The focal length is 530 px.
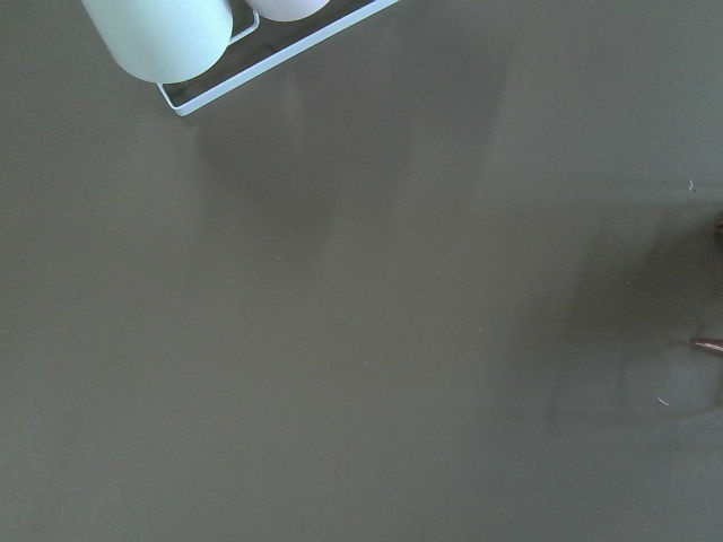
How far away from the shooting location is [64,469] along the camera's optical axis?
36.8 cm

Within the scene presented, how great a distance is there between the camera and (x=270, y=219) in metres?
0.384

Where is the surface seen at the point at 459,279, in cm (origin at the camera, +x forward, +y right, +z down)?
(38.6, 7.1, 0.4)

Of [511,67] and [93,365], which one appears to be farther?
[511,67]

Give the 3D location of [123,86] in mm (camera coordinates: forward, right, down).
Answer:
(387, -176, -139)

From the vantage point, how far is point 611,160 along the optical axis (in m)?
0.395

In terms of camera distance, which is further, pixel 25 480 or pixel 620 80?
pixel 620 80

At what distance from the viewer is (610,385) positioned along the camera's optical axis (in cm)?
38.4

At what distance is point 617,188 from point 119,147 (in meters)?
0.370

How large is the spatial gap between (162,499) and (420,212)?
27.5cm

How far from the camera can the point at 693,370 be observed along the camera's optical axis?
15.23 inches

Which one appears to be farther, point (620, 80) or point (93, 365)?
point (620, 80)

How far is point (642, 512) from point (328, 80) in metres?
0.391

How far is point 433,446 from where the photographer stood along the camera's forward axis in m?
0.377

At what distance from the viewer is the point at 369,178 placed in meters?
0.388

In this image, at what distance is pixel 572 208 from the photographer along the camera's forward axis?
15.42 inches

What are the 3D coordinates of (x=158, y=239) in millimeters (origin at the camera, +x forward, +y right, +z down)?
(381, -147, -25)

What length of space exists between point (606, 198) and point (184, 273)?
0.316m

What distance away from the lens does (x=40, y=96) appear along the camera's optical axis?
38.5 centimetres

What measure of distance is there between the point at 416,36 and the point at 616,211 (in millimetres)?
200

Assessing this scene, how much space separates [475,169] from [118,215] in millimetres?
263
